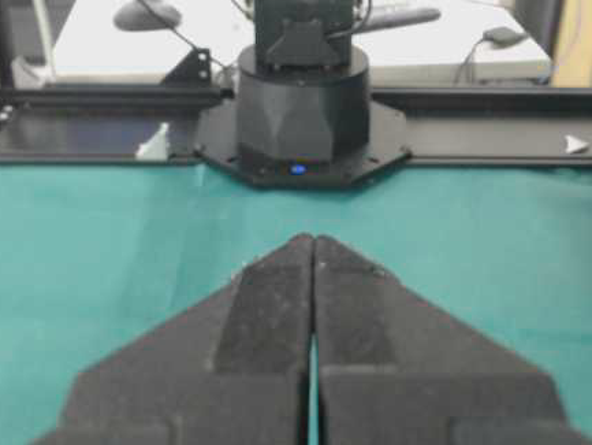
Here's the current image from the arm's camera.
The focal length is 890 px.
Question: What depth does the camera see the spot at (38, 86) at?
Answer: About 96.8 centimeters.

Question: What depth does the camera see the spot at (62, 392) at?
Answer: About 55.6 centimeters.

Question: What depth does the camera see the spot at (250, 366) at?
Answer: About 9.8 centimeters.

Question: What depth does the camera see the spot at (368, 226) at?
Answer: About 73.6 centimeters.

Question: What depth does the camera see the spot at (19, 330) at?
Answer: About 61.1 centimeters.

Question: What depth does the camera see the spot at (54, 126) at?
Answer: About 91.0 centimeters.

